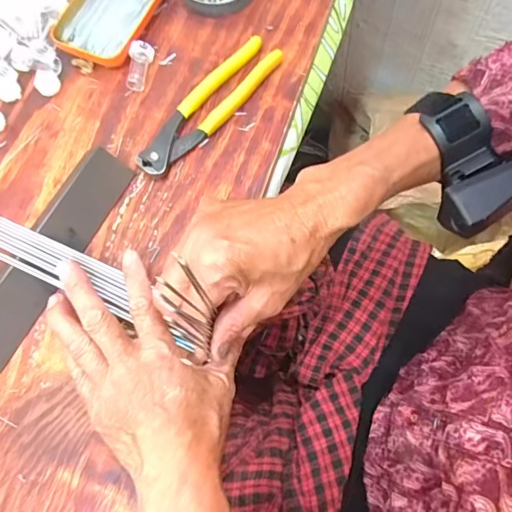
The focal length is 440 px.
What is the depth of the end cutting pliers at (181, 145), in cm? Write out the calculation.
Edge pixels: (148, 175), (275, 48)
Real size across the line of sight ≈ 16.1 cm
Size in pixels = √((275 − 148)² + (175 − 48)²) = 180 px
Distance from the camera = focal length × real size ÷ size in pixels = 440 × 16.1 ÷ 180 = 39.4 cm
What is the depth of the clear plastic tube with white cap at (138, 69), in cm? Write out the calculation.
Edge pixels: (145, 41), (129, 90)
Real size across the line of sight ≈ 4.7 cm
Size in pixels = √((145 − 129)² + (90 − 41)²) = 52 px
Distance from the camera = focal length × real size ÷ size in pixels = 440 × 4.7 ÷ 52 = 39.8 cm
